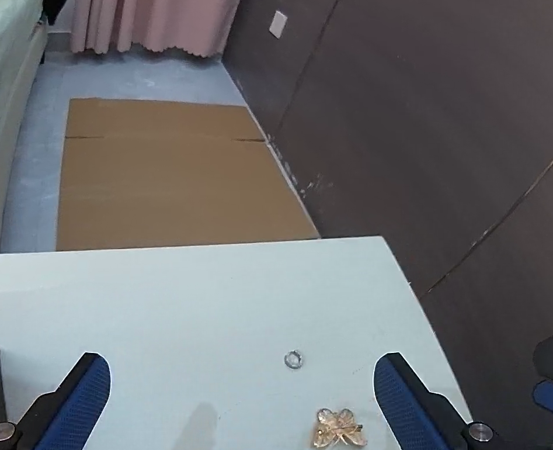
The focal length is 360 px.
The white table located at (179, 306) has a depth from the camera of 9 inches.
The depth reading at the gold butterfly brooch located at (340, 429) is 8 inches.
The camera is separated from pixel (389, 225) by 31 inches.
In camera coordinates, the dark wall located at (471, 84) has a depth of 23 inches.
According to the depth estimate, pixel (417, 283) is 28 inches from the camera.
